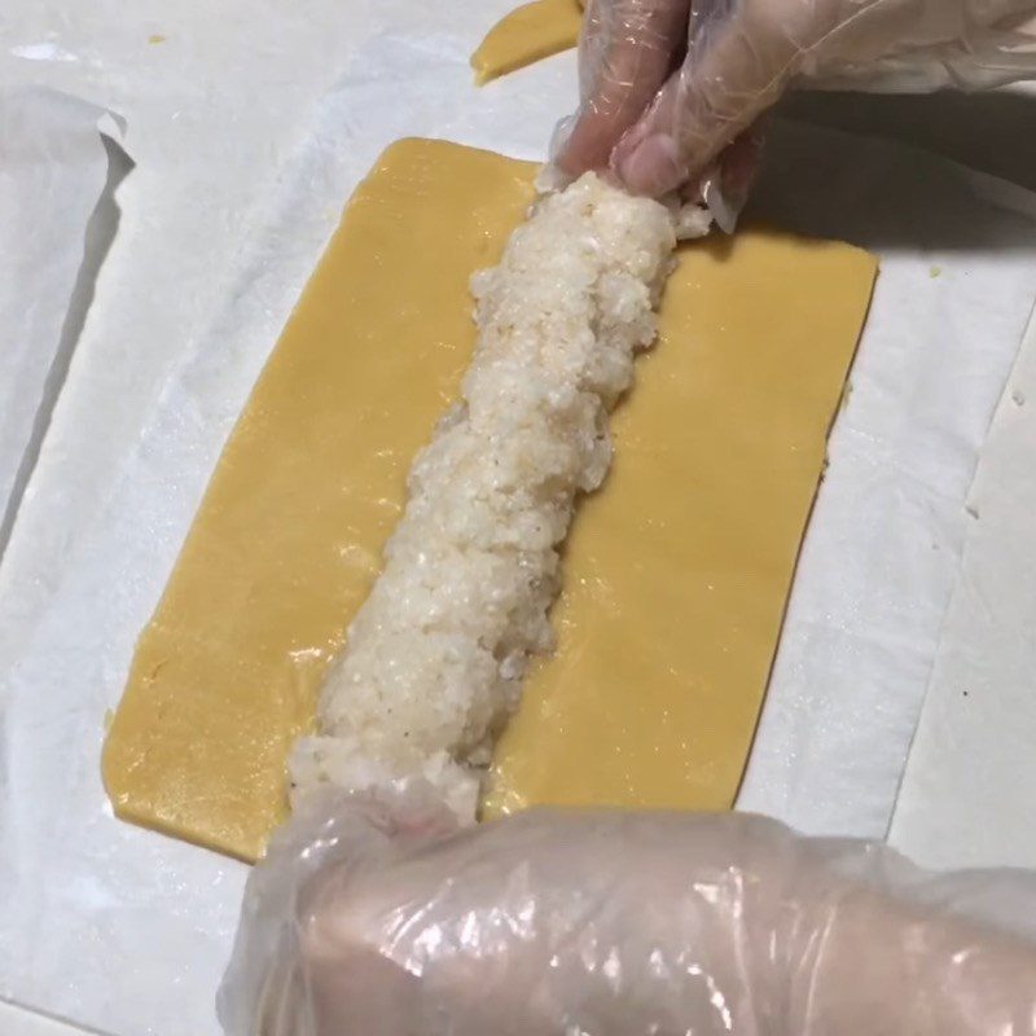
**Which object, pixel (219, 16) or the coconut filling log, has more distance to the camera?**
pixel (219, 16)

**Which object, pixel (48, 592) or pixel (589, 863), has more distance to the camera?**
pixel (48, 592)

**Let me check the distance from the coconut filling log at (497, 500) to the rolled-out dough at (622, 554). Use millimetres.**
40

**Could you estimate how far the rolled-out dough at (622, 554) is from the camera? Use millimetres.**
483

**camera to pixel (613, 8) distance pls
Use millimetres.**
503

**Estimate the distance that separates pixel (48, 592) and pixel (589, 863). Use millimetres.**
180

